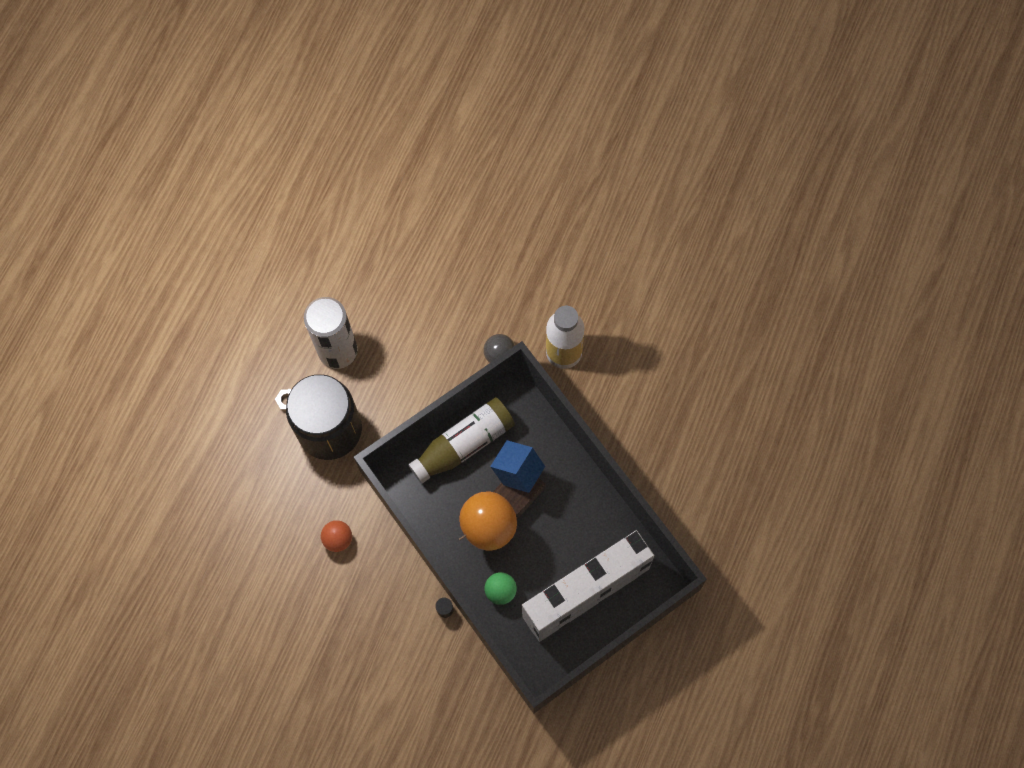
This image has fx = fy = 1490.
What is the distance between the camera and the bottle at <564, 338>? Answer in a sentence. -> Its depth is about 1.87 metres.
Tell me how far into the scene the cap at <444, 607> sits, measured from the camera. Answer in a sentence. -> The camera is 1.85 metres from the cap at <444, 607>.
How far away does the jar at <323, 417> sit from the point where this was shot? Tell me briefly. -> About 1.83 metres from the camera.
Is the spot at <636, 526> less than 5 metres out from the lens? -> Yes.
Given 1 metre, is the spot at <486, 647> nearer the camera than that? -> No.
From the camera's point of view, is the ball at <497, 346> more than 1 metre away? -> Yes.
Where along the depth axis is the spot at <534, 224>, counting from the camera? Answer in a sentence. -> The spot at <534, 224> sits about 2.03 metres away.
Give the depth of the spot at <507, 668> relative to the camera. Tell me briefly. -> About 1.77 metres from the camera.
